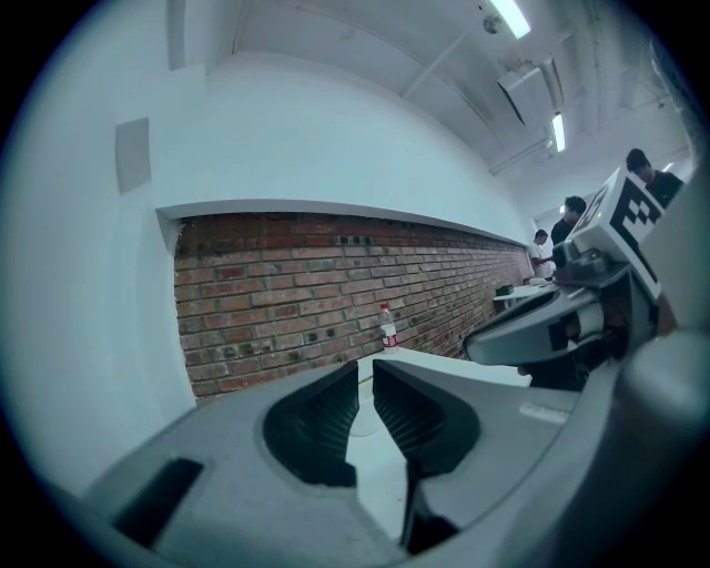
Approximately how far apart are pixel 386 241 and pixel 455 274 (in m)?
0.634

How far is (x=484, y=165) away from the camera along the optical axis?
191.9 centimetres

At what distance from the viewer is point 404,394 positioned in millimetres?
80

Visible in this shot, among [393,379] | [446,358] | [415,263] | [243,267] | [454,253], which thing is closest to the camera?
[393,379]

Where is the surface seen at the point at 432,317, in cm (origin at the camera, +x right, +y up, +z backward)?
(44.7, -20.8, -94.4)

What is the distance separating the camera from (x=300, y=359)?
0.598 m

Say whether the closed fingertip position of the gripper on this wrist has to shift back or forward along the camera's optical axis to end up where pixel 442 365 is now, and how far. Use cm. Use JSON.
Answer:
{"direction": "forward", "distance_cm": 37.0}

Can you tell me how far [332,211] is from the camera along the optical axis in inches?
27.18

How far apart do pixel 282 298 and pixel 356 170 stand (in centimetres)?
66.1

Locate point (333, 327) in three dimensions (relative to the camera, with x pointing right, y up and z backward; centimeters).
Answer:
(-10.0, -18.7, -68.2)

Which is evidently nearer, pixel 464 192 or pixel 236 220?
pixel 236 220

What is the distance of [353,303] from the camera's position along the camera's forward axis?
0.742 m

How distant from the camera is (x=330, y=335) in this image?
669mm

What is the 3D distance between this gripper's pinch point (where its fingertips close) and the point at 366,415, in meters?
0.258

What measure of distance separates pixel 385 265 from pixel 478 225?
41.32 inches

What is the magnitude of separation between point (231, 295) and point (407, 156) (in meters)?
1.233

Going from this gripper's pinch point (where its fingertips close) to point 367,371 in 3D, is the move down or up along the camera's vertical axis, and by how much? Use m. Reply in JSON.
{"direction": "down", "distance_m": 0.270}

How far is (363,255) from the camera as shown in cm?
80.8

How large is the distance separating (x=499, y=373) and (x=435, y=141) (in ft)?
6.010

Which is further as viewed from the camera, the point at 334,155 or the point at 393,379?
the point at 334,155

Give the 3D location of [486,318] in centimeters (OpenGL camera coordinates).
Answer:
(114.8, -31.9, -126.1)

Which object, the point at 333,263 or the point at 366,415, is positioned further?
the point at 333,263

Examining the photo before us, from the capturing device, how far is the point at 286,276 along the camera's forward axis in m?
0.635

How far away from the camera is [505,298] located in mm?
1283

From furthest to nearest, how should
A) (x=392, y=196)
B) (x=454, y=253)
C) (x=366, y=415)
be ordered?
(x=454, y=253)
(x=392, y=196)
(x=366, y=415)

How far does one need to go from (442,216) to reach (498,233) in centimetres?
113.2

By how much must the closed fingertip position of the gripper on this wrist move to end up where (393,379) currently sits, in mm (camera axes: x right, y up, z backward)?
(14, -5, 18)
